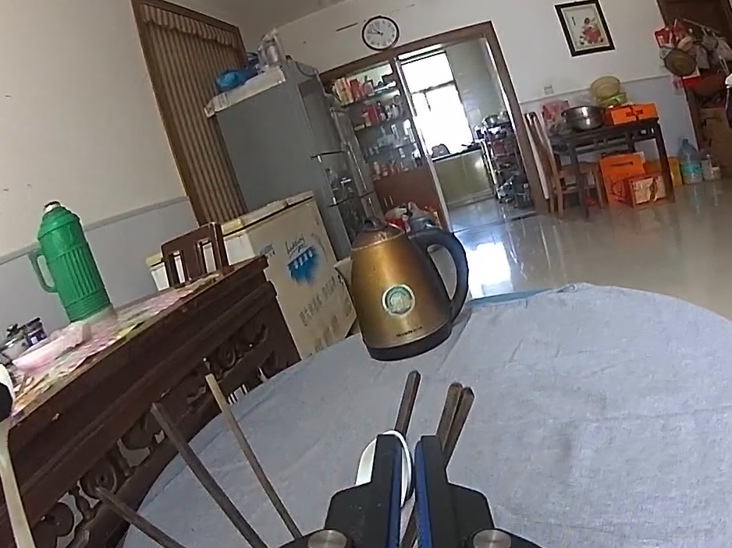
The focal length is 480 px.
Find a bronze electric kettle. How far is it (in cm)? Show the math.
Position in the image: (403, 309)
Endpoints: (405, 357), (411, 233)
Apparent size = √((411 - 405)² + (357 - 233)²) = 124 px
True size ≈ 20.6 cm
Distance = focal length · true size / apparent size = 480 · 20.6 / 124 = 79.7 cm
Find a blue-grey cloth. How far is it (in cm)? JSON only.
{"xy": [634, 428], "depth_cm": 44.2}
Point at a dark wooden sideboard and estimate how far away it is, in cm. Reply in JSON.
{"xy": [91, 435], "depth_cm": 55.8}
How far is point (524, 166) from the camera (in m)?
4.553
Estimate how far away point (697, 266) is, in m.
2.233
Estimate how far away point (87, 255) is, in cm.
99.9
